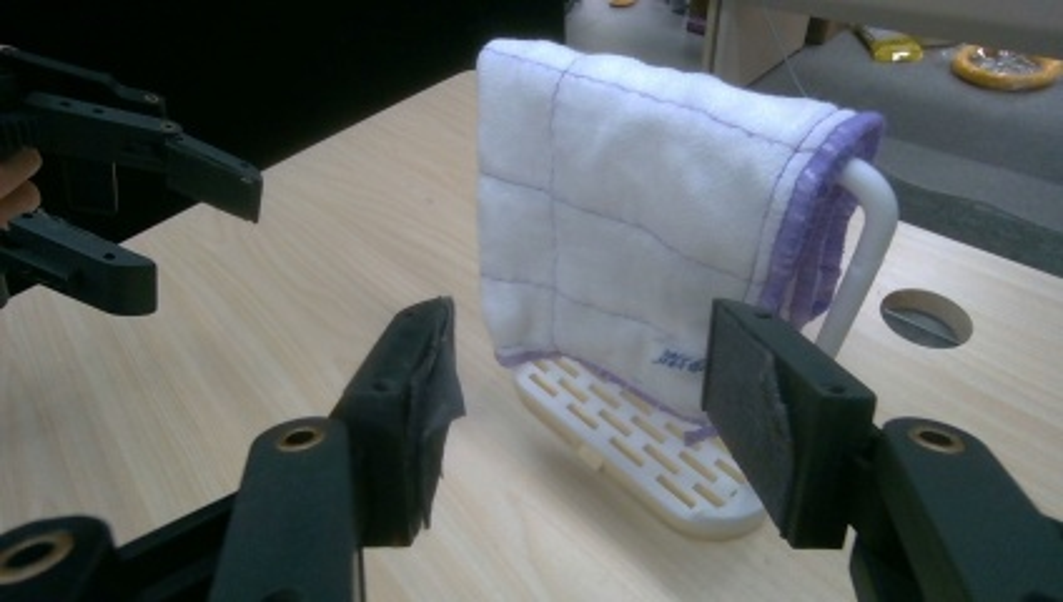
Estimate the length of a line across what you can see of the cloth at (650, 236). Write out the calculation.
Real size ≈ 12.9 cm
Edge pixels: (480, 198), (835, 278)
Size in pixels = √((835 - 480)² + (278 - 198)²) = 364 px
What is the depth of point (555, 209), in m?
0.203
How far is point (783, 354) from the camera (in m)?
0.078
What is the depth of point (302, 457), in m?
0.062
